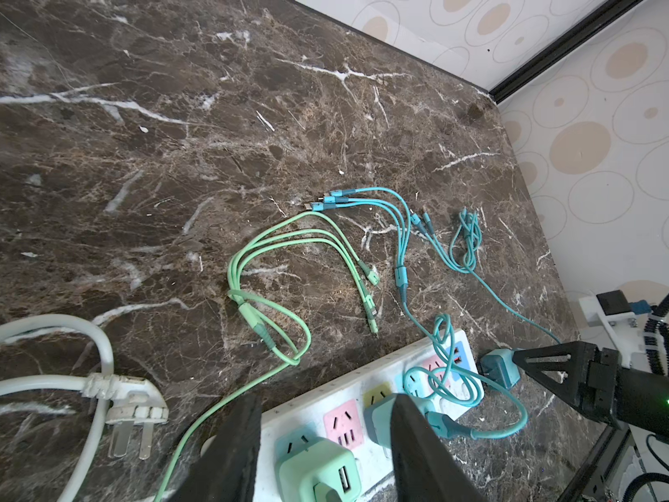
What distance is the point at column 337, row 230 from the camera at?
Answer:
31.7 cm.
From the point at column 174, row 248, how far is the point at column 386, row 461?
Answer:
24.6 cm.
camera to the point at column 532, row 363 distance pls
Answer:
37.9 cm.
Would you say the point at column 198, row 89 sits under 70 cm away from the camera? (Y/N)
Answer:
Y.
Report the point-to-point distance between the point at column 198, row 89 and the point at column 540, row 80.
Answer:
78.9 cm.
